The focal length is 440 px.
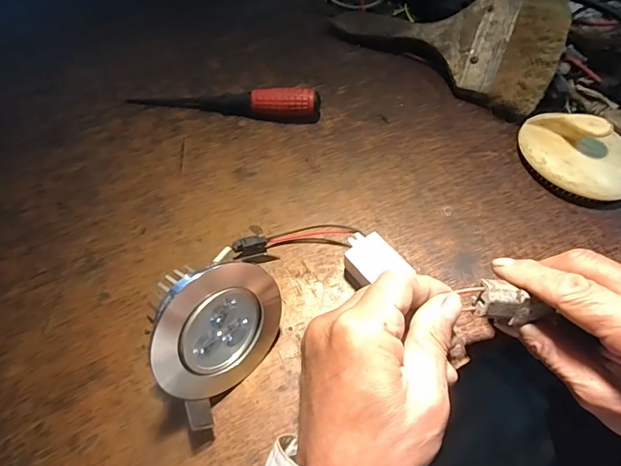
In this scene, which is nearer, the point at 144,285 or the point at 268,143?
the point at 144,285

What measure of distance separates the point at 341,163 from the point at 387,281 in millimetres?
152

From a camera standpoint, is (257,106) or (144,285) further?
(257,106)

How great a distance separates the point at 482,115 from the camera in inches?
15.24

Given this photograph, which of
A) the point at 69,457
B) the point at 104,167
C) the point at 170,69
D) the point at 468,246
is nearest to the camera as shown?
the point at 69,457

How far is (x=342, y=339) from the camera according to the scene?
0.214 meters

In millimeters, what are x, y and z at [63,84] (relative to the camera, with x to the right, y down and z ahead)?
(-225, -135, 399)

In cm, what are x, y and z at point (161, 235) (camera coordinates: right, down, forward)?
(-11.1, 0.2, 32.8)

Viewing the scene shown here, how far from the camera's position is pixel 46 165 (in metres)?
0.355

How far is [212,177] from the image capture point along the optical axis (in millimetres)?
354

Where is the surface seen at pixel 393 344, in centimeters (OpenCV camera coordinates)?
(4.0, 5.4, 21.3)

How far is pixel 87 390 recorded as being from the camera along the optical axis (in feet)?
0.903

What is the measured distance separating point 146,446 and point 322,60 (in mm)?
351

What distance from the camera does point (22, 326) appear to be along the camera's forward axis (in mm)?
293

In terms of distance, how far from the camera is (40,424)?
264mm

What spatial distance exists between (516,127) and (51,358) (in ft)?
1.291

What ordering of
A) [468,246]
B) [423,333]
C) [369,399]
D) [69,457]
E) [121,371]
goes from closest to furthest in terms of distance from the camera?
[369,399] < [423,333] < [69,457] < [121,371] < [468,246]

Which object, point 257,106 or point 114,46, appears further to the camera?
point 114,46

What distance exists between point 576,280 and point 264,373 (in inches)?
7.42

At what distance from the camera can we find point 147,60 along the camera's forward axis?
1.371 feet

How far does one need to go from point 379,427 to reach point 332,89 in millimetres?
299

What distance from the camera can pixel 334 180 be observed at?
354mm

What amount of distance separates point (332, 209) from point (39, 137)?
0.254 metres
